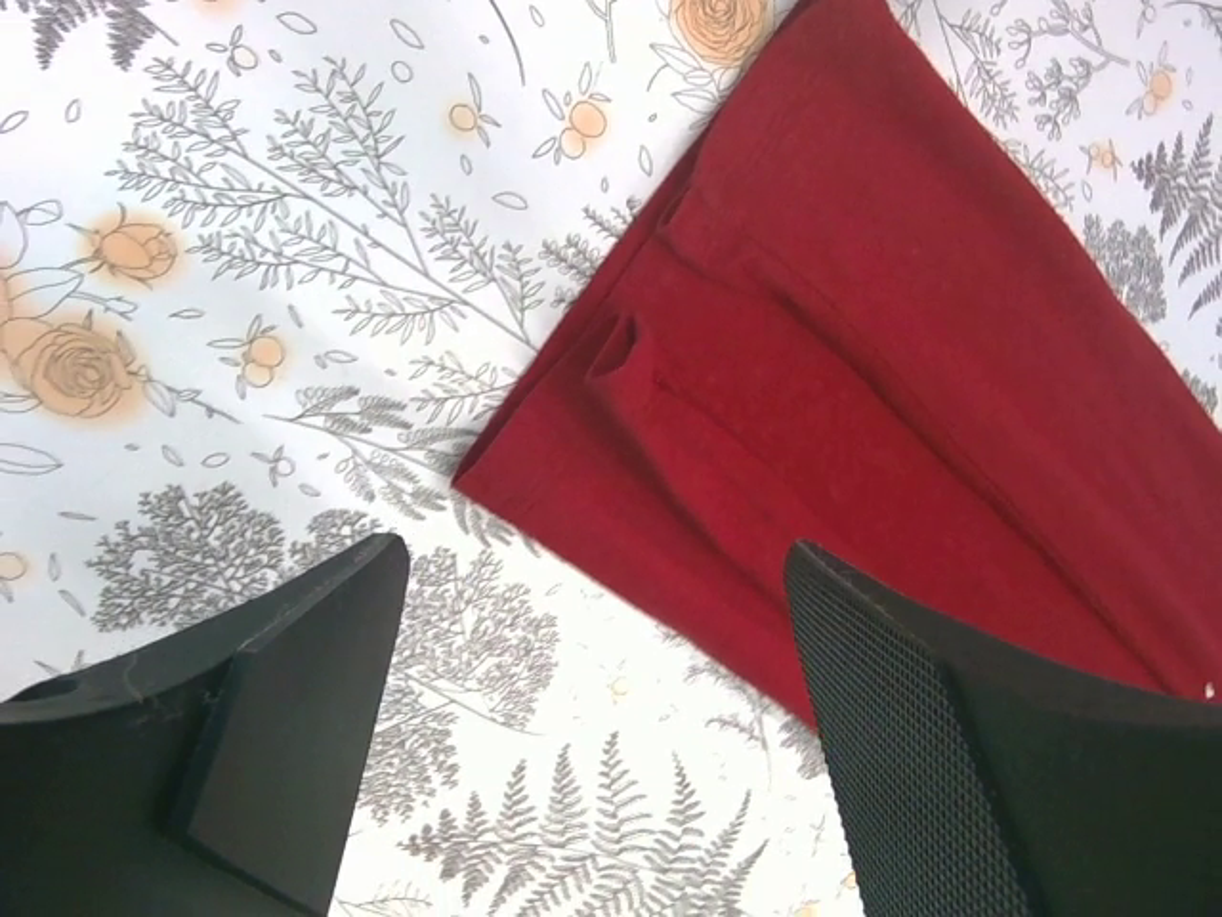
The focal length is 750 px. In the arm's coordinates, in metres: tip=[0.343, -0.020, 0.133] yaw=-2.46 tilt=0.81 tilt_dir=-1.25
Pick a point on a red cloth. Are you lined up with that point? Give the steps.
Red cloth: at (846, 342)
Spot straight below the gripper: (481, 480)
Error right in the image ~ 0.140 m
Error up in the image ~ 0.047 m
Image right, in the arm's axes = (cos(yaw), sin(yaw)) = (cos(-2.46), sin(-2.46)) = (-0.777, -0.630)
Image up, in the arm's axes = (-sin(yaw), cos(yaw)) = (0.630, -0.777)
Move = error right * image right + error up * image up = 0.140 * (-0.777, -0.630) + 0.047 * (0.630, -0.777) = (-0.079, -0.125) m
New position = tip + move = (0.343, -0.020) + (-0.079, -0.125) = (0.264, -0.145) m
Length of the move = sqrt((-0.079)**2 + (-0.125)**2) = 0.148 m
Lined up (within 0.02 m)? 0.148 >= 0.02, so no
